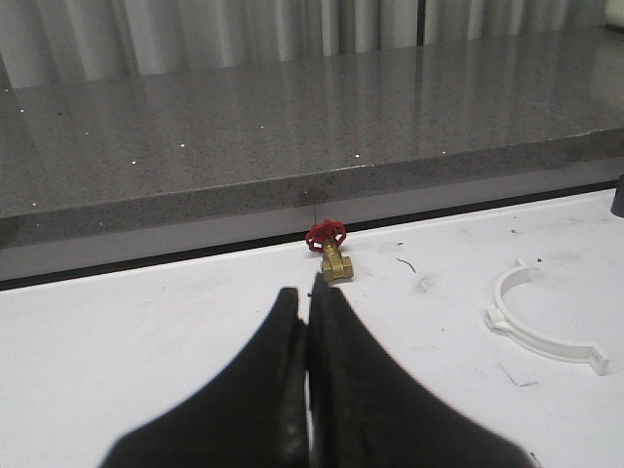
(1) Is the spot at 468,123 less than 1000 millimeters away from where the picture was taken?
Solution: yes
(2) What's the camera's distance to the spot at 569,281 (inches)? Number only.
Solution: 20.9
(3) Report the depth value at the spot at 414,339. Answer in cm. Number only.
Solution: 47.0
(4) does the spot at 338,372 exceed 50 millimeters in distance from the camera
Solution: yes
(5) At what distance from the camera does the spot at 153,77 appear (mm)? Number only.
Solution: 1090
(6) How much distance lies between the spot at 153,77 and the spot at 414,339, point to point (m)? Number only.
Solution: 0.885
